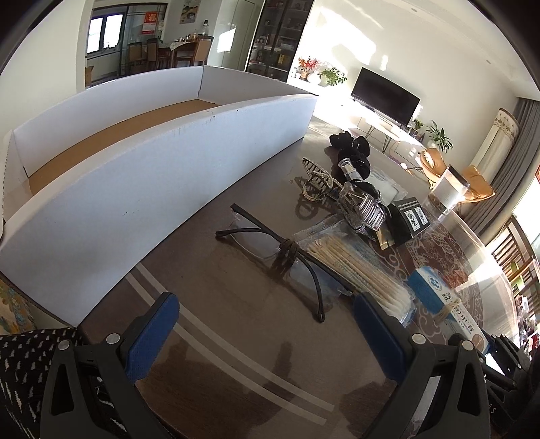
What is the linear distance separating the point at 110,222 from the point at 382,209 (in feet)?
0.921

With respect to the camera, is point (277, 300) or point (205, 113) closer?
point (205, 113)

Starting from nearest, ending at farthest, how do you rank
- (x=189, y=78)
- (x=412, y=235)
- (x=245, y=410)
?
1. (x=245, y=410)
2. (x=412, y=235)
3. (x=189, y=78)

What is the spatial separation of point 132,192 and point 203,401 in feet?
0.491

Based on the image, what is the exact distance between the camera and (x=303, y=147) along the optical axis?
38.4cm

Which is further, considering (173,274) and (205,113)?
(173,274)

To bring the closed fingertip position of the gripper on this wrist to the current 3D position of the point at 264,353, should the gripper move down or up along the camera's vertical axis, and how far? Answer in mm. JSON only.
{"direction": "down", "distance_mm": 56}

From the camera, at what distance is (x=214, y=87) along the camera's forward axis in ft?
1.364

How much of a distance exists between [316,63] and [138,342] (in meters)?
3.440

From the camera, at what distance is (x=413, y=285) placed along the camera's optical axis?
0.698ft

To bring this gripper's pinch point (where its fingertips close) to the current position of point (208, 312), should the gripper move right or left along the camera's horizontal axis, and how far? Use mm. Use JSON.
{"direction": "left", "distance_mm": 43}

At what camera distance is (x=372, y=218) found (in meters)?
0.224

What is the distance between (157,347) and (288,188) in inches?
9.58

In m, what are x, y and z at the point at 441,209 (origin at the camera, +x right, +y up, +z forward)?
(0.486, 0.068, 0.410)

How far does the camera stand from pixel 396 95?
1.897 metres

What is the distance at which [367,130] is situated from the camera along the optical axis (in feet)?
7.567

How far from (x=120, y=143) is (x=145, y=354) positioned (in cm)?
11.4

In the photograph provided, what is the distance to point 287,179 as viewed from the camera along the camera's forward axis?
29.0 centimetres

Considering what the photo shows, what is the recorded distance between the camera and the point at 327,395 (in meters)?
0.123

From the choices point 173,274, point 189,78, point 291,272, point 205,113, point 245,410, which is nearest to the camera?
point 245,410

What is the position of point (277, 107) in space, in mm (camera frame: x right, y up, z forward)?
(17, 158, 225)

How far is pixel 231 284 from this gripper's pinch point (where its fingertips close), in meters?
0.050

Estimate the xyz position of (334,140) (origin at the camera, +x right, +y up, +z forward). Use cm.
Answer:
(16.0, 21.1, 41.7)

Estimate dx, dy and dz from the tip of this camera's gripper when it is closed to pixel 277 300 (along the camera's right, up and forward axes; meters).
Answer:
(0.012, -0.022, 0.041)

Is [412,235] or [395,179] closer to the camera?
[412,235]

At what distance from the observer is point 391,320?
0.256ft

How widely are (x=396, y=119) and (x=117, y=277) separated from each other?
3.186 metres
